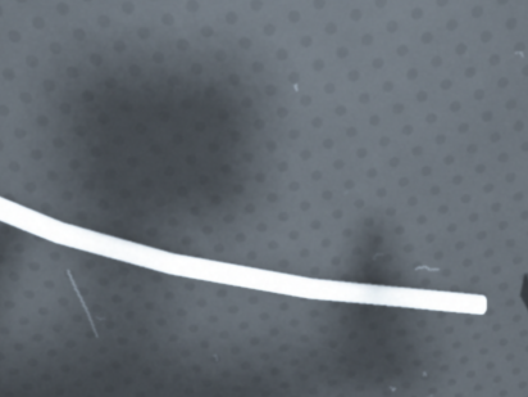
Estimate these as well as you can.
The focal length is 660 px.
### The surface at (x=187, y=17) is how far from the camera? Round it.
20 cm.

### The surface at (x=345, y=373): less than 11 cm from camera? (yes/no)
No.

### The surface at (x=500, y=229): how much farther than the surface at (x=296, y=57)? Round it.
3 cm.

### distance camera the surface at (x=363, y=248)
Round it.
24 cm.

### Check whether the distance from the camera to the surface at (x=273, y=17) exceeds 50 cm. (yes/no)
No.

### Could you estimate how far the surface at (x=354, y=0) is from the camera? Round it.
20 cm.

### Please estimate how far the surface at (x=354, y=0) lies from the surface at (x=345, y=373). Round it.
14 cm.

